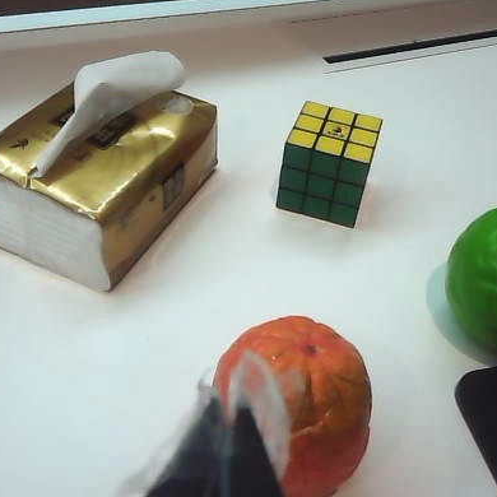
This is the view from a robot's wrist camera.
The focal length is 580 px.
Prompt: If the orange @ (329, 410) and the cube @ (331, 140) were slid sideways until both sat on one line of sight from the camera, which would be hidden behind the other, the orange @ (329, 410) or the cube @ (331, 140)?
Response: the cube

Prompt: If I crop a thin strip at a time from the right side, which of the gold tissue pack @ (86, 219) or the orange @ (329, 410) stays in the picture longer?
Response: the gold tissue pack

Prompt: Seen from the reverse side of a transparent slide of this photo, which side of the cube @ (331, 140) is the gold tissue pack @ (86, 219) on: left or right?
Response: right

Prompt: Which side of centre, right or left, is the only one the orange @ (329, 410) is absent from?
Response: left

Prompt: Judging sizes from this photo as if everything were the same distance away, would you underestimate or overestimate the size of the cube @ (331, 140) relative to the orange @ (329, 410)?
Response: underestimate

